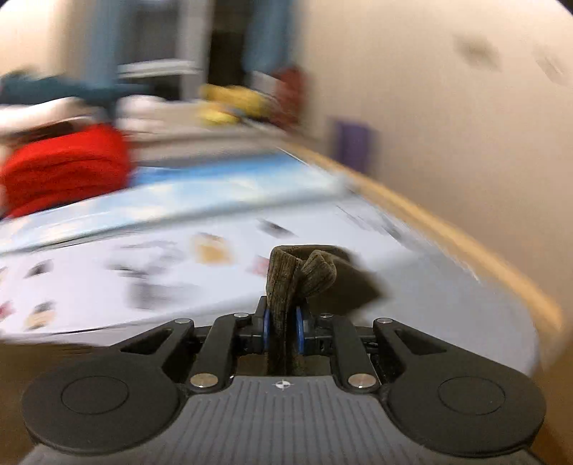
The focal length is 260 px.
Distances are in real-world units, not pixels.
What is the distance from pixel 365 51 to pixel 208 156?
3.286 feet

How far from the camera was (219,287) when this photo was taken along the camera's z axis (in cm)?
45.2

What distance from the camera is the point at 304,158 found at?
4.171 feet

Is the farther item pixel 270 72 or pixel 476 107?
pixel 270 72

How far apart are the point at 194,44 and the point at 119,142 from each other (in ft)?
4.997

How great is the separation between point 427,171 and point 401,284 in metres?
0.806

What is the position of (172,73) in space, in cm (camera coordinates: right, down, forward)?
(-89.0, -132.8, 172.6)

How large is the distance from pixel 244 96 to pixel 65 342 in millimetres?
1410

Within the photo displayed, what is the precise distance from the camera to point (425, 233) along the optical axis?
647 millimetres

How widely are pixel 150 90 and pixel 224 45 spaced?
725 millimetres

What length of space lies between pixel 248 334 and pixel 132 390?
0.153 feet

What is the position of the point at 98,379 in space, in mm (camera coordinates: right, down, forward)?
(-46, 35, 48)

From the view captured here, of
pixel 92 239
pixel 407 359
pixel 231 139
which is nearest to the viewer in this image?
pixel 407 359

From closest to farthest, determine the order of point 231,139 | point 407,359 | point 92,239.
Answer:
1. point 407,359
2. point 92,239
3. point 231,139

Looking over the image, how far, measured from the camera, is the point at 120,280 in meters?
0.440

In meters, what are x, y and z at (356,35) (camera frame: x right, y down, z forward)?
(0.393, -1.115, 1.122)

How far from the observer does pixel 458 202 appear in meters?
0.934

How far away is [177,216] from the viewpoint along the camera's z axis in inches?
26.73

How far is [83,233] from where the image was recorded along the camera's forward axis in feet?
1.885

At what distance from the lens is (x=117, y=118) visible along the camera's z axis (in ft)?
2.849

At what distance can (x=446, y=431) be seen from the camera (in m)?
0.036

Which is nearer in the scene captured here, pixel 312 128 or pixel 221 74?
pixel 312 128

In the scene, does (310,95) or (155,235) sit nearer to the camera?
(155,235)
